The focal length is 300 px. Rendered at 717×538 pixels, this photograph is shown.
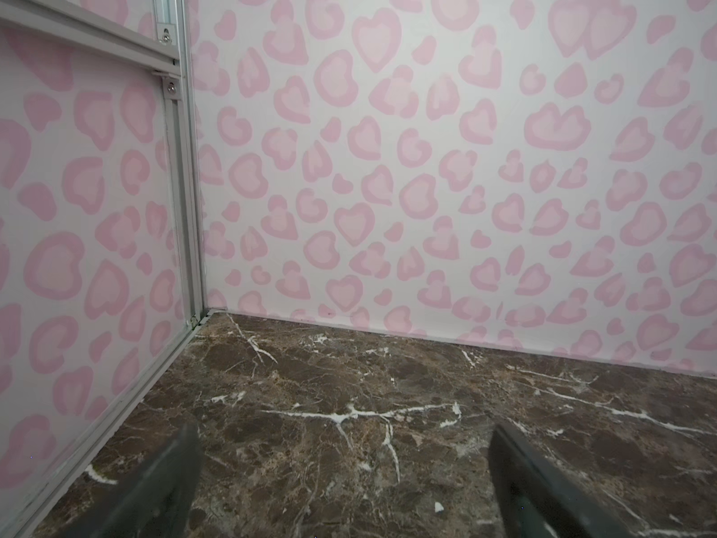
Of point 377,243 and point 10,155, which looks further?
point 377,243

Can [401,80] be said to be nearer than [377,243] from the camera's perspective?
Yes

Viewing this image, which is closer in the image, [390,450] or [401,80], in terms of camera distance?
[390,450]

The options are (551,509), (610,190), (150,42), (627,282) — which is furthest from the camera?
(627,282)

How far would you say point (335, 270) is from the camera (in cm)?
57.9

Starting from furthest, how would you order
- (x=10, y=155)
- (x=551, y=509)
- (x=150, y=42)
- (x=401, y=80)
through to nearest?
(x=401, y=80) > (x=150, y=42) > (x=10, y=155) > (x=551, y=509)

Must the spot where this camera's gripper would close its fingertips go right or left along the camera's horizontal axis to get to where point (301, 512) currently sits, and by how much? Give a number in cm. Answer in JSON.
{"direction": "left", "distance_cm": 5.0}

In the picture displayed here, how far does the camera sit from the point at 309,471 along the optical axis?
330 mm

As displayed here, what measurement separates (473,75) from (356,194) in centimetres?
24.5

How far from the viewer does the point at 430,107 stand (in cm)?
48.6

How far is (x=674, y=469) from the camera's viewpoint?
16.02 inches

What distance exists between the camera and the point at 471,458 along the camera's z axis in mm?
375

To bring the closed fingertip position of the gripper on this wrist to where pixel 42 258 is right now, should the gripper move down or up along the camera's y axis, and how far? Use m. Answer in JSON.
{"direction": "up", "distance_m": 0.061}

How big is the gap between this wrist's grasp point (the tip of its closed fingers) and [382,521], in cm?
27.5

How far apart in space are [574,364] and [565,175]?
0.321m

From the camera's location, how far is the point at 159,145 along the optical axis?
0.452 m

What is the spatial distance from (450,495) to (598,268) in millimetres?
477

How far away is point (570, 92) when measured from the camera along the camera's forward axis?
0.482 meters

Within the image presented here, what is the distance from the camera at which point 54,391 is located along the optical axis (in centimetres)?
32.3

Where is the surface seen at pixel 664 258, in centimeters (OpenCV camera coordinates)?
(54.3, -1.7, 56.9)

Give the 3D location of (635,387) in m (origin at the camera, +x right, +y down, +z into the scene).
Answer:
(0.472, 0.190, 0.544)

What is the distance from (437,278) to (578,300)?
27.2 cm

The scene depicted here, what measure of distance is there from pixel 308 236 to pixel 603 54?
0.522 metres

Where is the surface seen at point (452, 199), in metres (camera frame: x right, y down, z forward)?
(0.162, -0.113, 0.535)

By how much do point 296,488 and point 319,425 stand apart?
0.077 metres

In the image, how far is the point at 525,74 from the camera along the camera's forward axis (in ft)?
1.552

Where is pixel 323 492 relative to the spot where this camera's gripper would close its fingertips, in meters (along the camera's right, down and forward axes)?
(-0.031, 0.167, 0.219)
